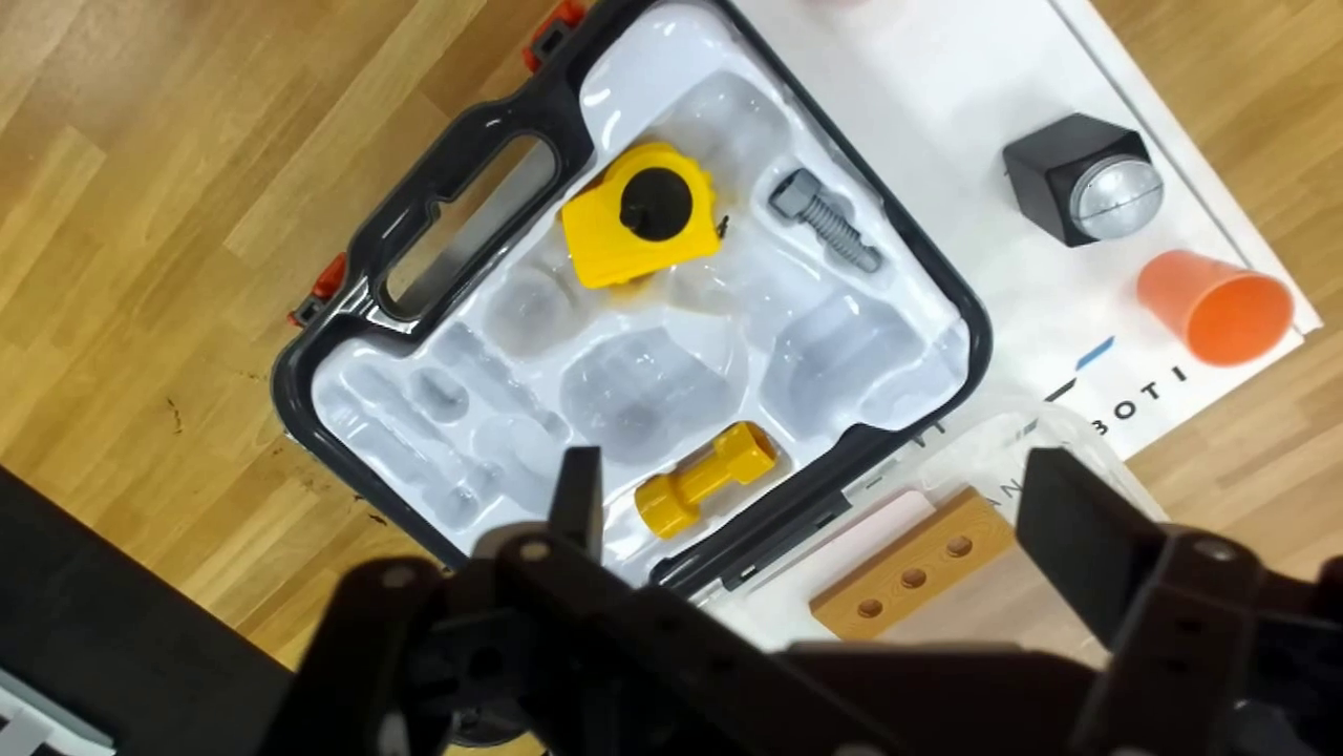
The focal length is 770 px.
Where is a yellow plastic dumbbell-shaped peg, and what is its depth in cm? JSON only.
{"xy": [704, 480], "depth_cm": 35.1}
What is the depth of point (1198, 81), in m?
0.424
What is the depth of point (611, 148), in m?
0.296
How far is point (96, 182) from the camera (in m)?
0.480
